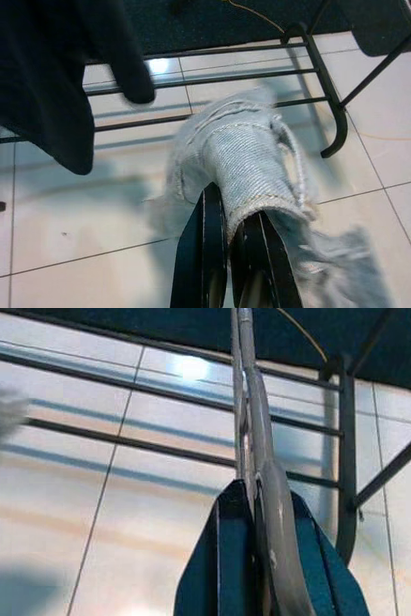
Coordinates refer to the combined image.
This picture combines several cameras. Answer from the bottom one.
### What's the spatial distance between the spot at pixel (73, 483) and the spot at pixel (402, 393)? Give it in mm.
764 millimeters

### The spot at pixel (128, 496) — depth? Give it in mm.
799 millimeters

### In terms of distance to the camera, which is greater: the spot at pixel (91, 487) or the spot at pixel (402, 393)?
the spot at pixel (402, 393)

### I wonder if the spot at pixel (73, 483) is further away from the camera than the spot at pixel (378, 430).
no

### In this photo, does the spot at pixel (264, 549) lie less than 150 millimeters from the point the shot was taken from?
yes

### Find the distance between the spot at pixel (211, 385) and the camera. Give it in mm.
950 millimeters

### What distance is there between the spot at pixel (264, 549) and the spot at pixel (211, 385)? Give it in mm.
893 millimeters

